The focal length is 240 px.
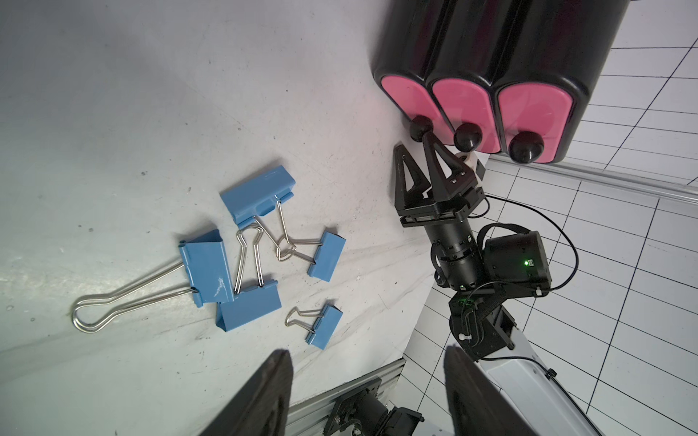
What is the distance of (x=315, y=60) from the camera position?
0.204 m

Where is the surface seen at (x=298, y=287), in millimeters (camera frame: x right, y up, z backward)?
(-69, -74, -281)

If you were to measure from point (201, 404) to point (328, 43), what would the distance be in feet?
1.064

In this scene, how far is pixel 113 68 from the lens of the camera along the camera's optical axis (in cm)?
11.8

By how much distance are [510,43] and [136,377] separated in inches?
14.32

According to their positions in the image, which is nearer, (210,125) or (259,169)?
(210,125)

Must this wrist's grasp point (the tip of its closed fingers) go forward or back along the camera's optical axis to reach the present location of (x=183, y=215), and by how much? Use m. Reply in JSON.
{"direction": "forward", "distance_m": 0.068}

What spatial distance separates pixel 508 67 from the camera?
0.620 feet

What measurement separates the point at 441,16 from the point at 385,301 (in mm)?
449

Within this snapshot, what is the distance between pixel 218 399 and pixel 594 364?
0.840m

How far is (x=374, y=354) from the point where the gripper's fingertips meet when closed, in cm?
54.8

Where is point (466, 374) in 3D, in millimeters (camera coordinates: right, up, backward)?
(33, -45, -76)

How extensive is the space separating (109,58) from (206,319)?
172 millimetres

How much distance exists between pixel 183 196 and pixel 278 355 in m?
0.127

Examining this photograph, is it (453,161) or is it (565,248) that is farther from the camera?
(565,248)

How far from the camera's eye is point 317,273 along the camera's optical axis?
0.282 meters

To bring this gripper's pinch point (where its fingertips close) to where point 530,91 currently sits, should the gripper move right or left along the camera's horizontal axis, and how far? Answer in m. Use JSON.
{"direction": "right", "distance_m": 0.130}

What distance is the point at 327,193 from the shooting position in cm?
26.9

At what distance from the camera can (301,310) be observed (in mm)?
299

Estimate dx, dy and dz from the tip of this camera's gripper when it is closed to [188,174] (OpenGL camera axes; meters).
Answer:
(-0.110, 0.077, -0.062)

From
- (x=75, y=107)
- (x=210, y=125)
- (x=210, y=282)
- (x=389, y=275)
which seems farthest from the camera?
(x=389, y=275)

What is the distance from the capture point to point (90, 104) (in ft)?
0.382

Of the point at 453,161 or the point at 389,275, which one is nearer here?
the point at 453,161

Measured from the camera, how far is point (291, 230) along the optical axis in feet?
0.801

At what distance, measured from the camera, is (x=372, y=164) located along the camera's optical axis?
318 mm

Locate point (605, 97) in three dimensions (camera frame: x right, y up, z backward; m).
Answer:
(0.534, 0.246, -0.529)

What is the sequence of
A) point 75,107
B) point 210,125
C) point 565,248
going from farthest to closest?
1. point 565,248
2. point 210,125
3. point 75,107
